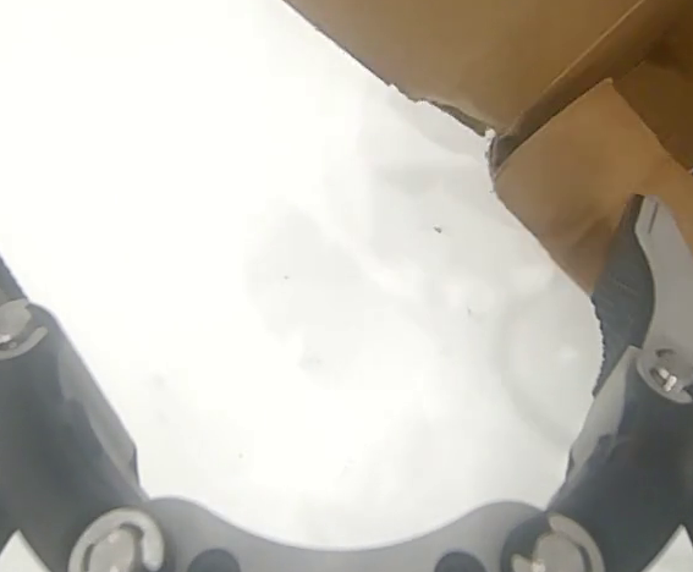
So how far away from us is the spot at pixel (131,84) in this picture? 26.6 cm
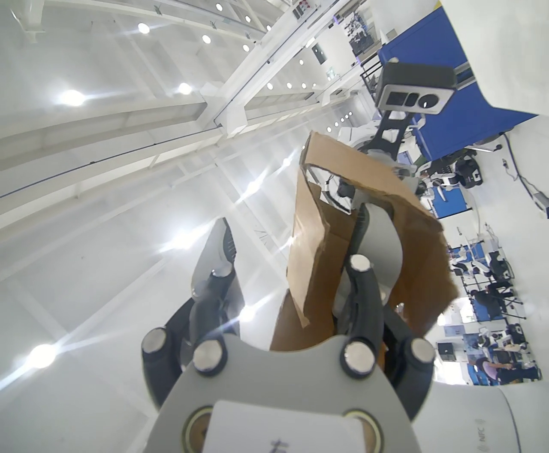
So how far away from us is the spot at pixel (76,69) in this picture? 255.0 cm
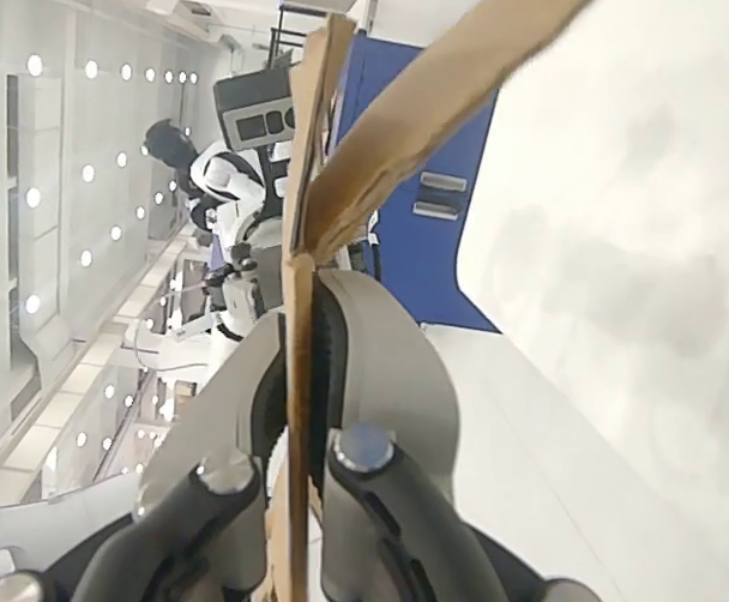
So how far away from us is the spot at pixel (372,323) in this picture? 11.3 cm
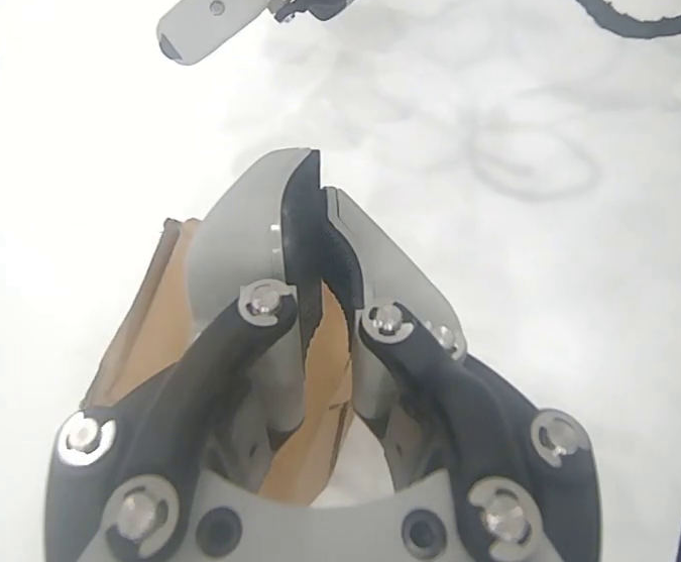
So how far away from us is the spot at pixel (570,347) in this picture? 23.0 cm
